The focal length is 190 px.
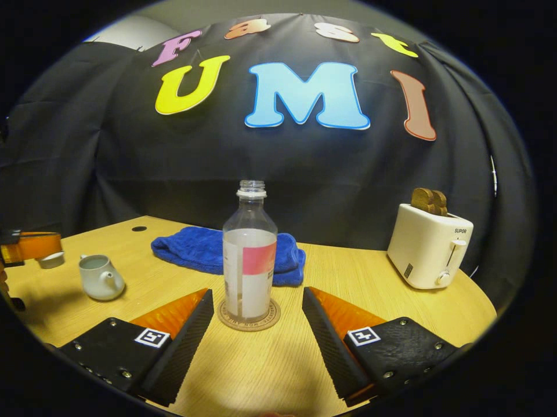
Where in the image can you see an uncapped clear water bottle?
(248, 260)

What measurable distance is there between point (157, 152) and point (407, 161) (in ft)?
2.621

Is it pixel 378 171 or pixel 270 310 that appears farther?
pixel 378 171

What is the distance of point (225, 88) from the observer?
453 mm

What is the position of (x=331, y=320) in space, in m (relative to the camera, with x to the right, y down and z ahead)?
(0.034, 0.076, 0.089)

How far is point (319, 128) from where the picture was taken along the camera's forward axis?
43.4 centimetres

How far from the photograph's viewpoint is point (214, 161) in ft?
1.640

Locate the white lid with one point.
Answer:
(51, 260)

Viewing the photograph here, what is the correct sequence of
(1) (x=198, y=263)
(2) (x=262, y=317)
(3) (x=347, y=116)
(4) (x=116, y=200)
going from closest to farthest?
1. (2) (x=262, y=317)
2. (1) (x=198, y=263)
3. (3) (x=347, y=116)
4. (4) (x=116, y=200)

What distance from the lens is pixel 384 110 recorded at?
392 millimetres

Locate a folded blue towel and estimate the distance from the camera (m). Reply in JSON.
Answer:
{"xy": [209, 246], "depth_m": 0.340}

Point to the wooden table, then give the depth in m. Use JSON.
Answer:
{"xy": [348, 266], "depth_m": 0.353}

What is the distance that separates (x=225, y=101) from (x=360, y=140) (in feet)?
1.345

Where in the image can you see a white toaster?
[429,246]

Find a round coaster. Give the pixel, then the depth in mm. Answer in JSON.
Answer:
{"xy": [250, 326], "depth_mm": 172}

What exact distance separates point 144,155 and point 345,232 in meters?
0.736

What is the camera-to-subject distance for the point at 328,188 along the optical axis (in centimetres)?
45.8

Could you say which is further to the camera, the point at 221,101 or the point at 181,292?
the point at 221,101

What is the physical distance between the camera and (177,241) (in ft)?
1.139

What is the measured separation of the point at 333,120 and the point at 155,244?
550mm

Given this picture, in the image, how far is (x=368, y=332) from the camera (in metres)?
0.064

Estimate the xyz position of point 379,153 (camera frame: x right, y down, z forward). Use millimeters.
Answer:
(270, -164, 418)

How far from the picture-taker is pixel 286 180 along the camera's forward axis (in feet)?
1.557
